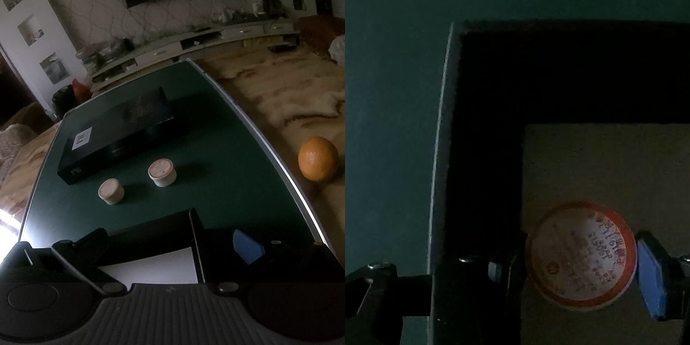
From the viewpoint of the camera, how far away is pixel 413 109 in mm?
203

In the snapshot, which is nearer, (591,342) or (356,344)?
(356,344)

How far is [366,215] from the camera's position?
0.193 meters

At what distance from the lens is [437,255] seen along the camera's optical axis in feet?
0.410

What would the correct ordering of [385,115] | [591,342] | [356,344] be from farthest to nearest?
1. [385,115]
2. [591,342]
3. [356,344]

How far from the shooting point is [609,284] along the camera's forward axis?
0.131 metres

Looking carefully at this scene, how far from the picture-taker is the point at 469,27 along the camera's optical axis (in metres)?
0.144

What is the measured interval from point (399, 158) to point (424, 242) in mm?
43

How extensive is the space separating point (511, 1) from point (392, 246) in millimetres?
140

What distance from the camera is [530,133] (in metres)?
0.190

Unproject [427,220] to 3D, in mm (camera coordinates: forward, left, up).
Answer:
(189, 42, -22)

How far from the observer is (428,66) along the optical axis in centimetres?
20.9

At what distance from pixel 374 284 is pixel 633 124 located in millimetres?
138

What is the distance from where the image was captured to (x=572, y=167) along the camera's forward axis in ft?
0.605

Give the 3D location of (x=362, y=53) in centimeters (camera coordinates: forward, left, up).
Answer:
(21.6, 8.9, 6.4)

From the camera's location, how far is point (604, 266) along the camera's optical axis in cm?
13.3

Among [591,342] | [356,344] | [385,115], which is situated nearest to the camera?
[356,344]

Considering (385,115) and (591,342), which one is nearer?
(591,342)

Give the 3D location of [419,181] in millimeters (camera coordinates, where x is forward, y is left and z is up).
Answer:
(194, 47, -5)

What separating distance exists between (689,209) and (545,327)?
81mm

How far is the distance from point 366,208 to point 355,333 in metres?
0.132

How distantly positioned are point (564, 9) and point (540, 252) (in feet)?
0.443
